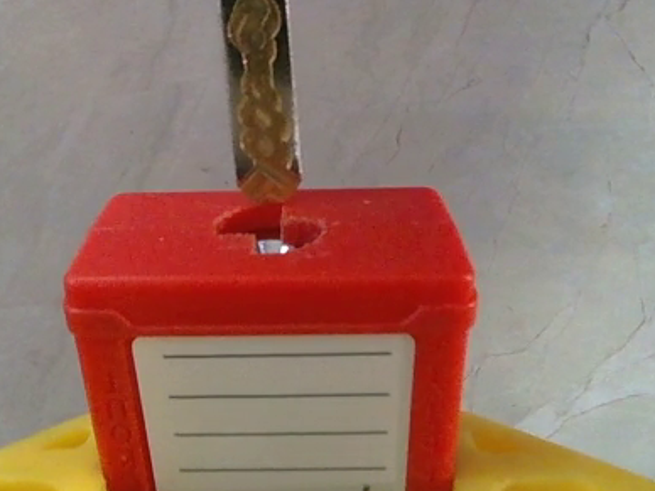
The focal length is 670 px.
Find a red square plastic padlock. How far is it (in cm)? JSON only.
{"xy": [272, 353], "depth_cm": 6.2}
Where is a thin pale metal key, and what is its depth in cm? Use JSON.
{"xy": [257, 81], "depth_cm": 6.8}
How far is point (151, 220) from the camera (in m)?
0.072
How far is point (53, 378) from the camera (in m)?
0.316
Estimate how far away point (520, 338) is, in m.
0.265
